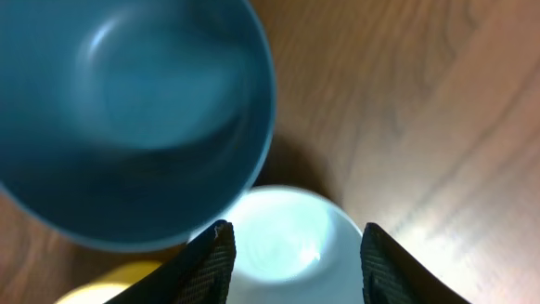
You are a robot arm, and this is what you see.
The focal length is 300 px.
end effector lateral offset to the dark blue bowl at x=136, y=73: 4.4 in to the left
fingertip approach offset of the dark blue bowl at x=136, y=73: 5.4 in
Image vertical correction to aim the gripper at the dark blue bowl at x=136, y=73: Up
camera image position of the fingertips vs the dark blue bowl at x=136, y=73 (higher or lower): Lower
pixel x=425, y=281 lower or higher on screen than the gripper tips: Lower
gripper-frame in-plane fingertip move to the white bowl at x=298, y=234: 0.1 in to the right / 3.5 in down
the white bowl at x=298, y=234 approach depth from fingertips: 4.0 in
